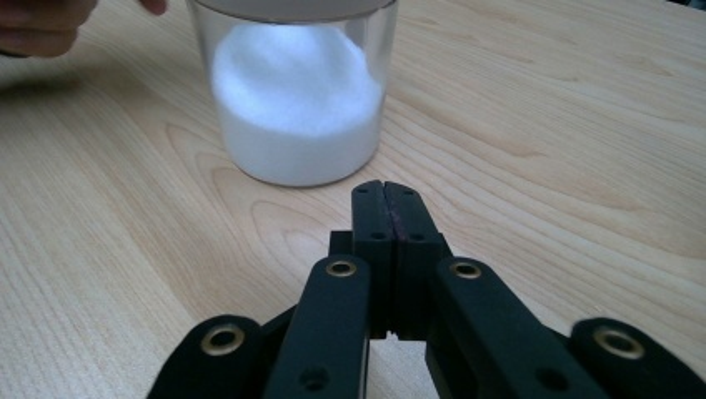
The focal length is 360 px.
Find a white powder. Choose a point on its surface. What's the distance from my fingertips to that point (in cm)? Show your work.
Where the fingertips would meet: at (381, 220), depth ≈ 11.2 cm
White powder: at (297, 92), depth ≈ 12.9 cm
Forward = object depth − fingertip depth = 12.9 − 11.2 = 1.7 cm
Right of the fingertips ≈ -2.9 cm
Down from the fingertips ≈ -4.5 cm
Distance = √(forward² + right² + down²) = √(1.7² + (-2.9)² + (-4.5)²) = 5.6 cm
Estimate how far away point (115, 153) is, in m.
0.174
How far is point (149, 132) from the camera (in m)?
0.185
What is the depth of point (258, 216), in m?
0.152
